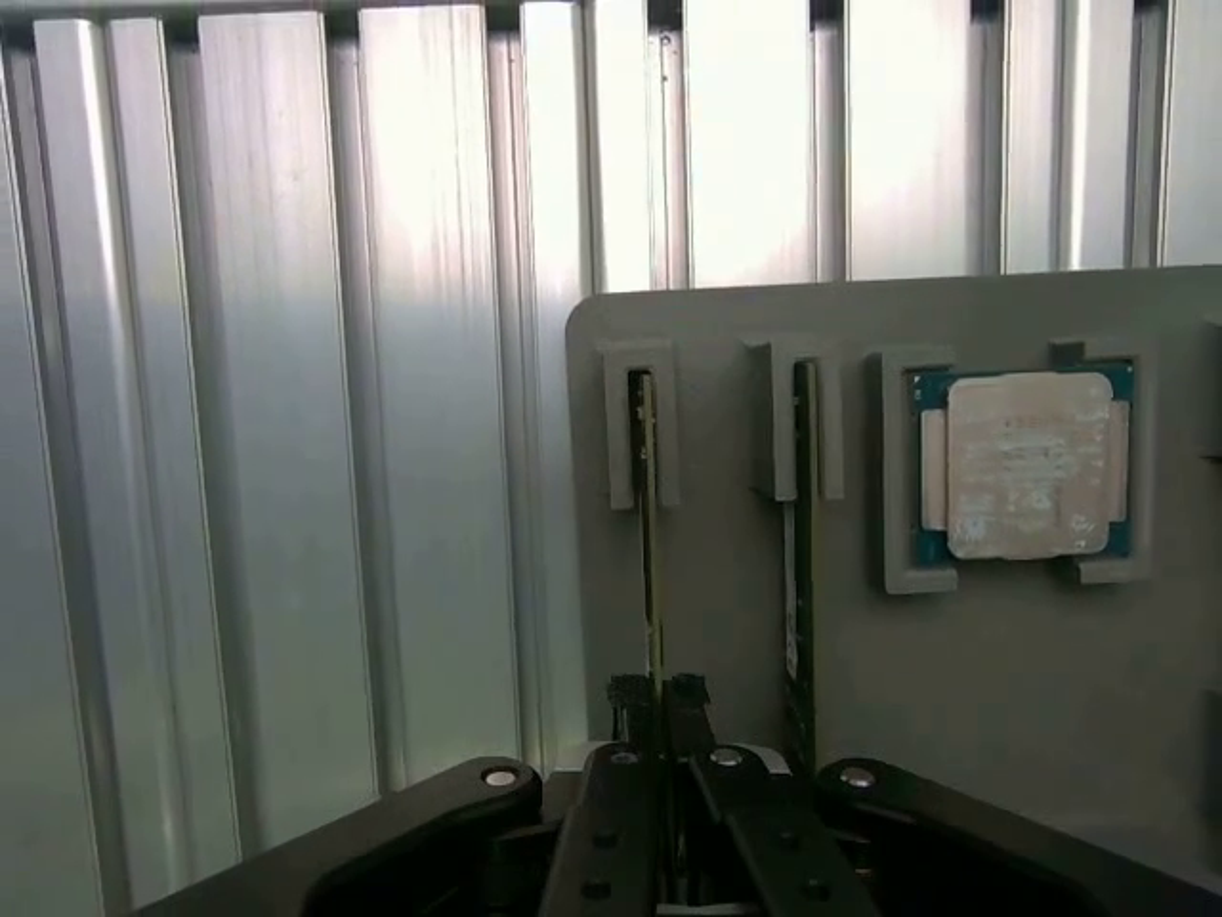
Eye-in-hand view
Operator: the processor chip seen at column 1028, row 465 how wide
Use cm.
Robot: 3.8 cm
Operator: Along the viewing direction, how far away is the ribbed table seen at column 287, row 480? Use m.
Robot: 0.195 m
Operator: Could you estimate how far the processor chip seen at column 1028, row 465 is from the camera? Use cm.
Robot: 17.3 cm
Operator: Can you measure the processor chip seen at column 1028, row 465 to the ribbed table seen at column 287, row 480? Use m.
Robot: 0.182 m
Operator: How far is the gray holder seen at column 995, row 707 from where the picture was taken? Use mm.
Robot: 192 mm
